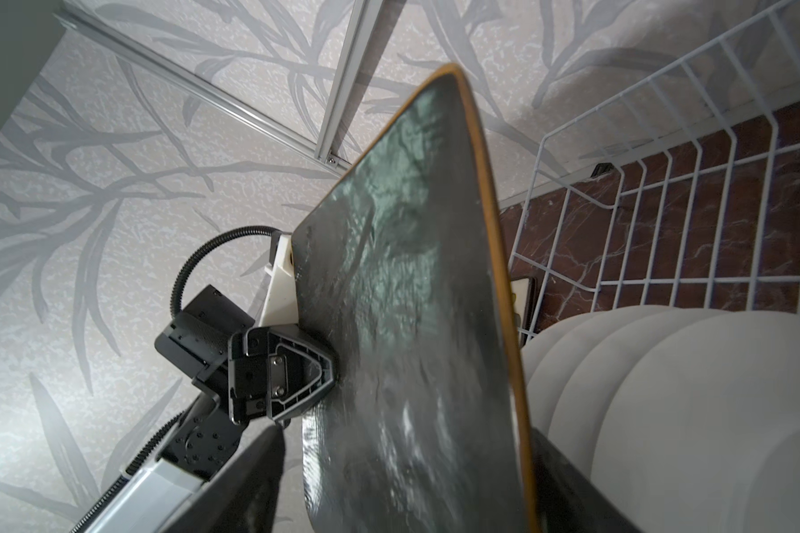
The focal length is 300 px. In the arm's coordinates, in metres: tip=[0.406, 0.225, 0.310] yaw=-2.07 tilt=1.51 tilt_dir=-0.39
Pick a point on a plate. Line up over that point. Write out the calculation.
Plate: pixel (730, 387)
Going straight down, the gripper lands at: (649, 520)
Offset right in the image ~ 0.056 m
Offset up in the image ~ 0.035 m
Image right, in the arm's axes = (cos(yaw), sin(yaw)) = (cos(-2.07), sin(-2.07)) = (-0.479, -0.878)
Image up, in the arm's axes = (-sin(yaw), cos(yaw)) = (0.878, -0.479)
Move = offset right * image right + offset up * image up = 0.056 * (-0.479, -0.878) + 0.035 * (0.878, -0.479) = (0.004, -0.066) m
Goal = tip + move = (0.406, 0.225) + (0.004, -0.066) = (0.410, 0.159) m
Distance to move = sqrt(0.004**2 + (-0.066)**2) = 0.066 m
Lined up already (within 0.02 m)? 0.066 >= 0.02, so no
